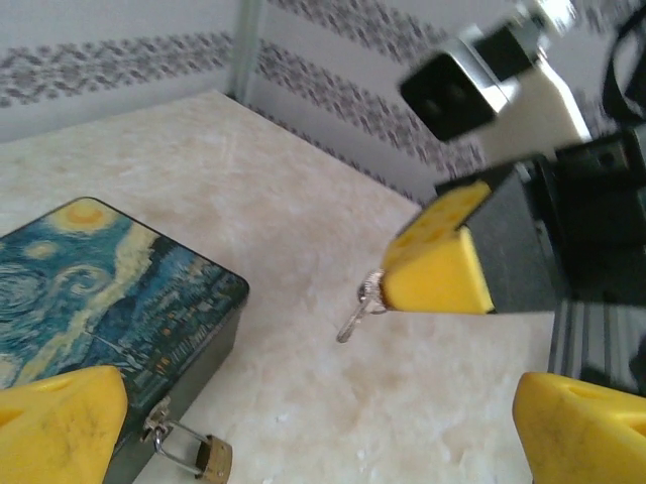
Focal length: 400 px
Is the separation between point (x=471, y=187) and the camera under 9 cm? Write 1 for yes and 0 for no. 0
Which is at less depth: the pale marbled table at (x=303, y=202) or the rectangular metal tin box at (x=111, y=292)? The rectangular metal tin box, by the look of it.
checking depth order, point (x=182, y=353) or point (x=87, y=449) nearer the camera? point (x=87, y=449)
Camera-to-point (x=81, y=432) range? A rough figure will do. Estimated at 8 cm.
